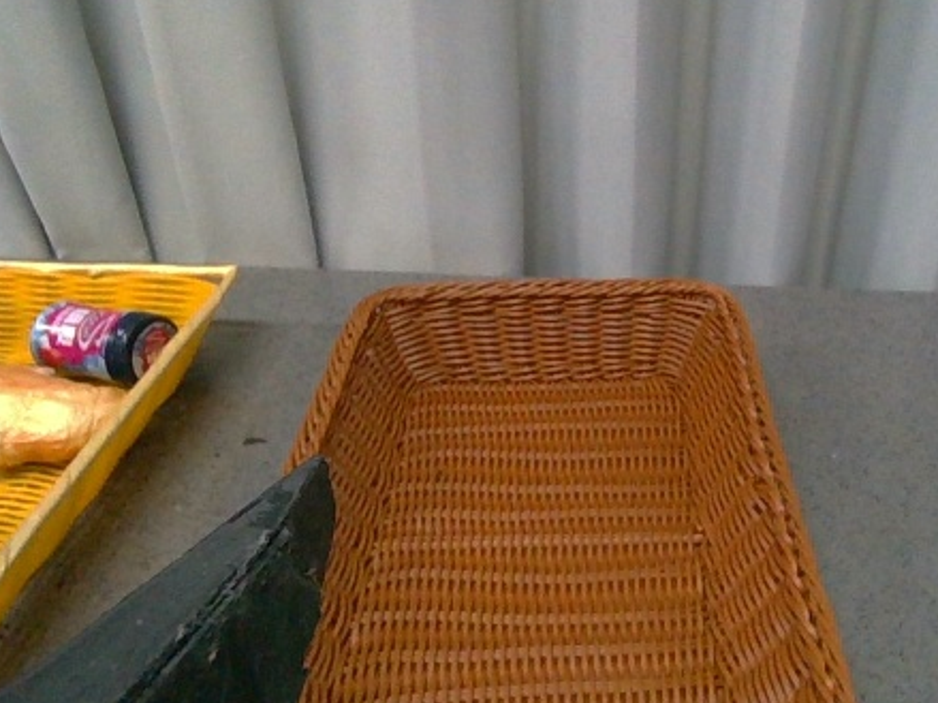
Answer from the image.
Question: Side of the brown basket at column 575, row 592 with respect to the end effector: left or right?
Answer: left

Question: How much further along its pointing direction must the tool tip go to reach the level of the brown basket?
Answer: 20.4 centimetres

